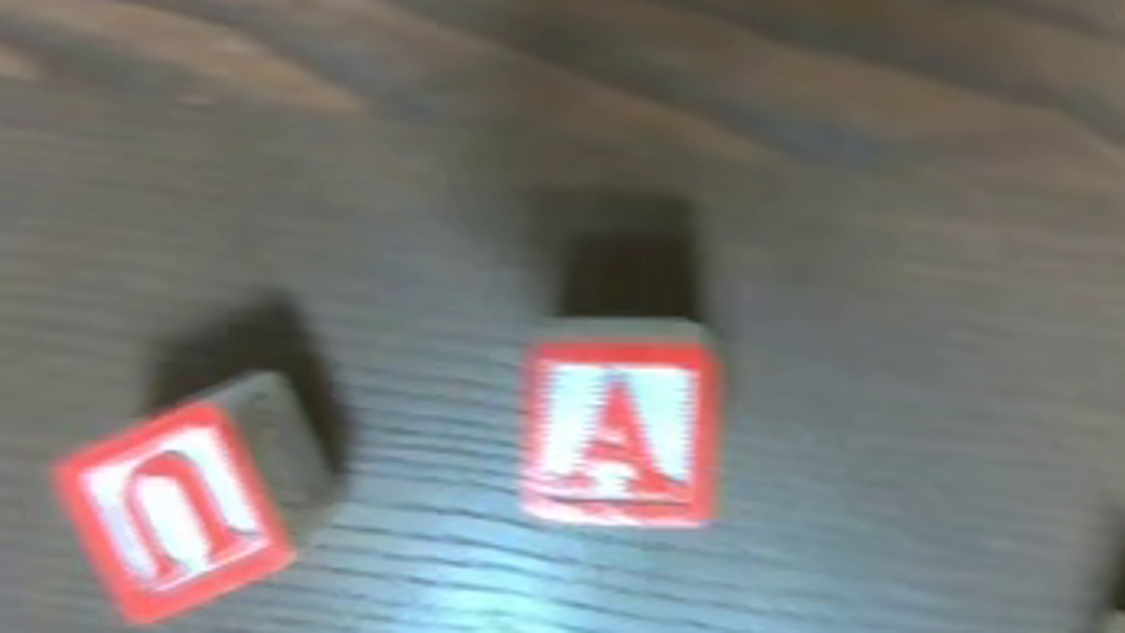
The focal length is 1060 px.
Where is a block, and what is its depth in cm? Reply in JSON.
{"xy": [194, 491], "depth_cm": 17.2}
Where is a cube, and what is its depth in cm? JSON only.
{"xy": [621, 373], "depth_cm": 17.0}
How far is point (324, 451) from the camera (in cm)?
20.3
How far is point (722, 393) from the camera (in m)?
0.201
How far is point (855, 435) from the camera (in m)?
0.202
